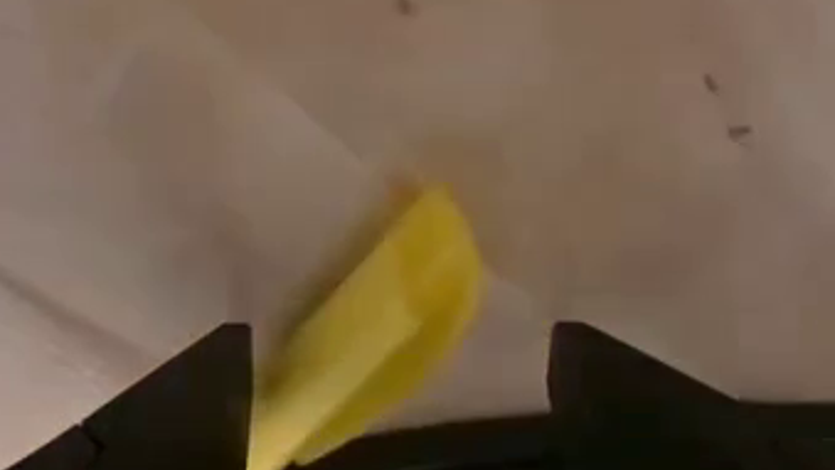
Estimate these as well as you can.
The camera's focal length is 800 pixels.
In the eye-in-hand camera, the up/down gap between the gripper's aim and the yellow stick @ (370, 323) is 0.5 centimetres up.
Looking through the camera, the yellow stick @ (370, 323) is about 10.6 centimetres away.
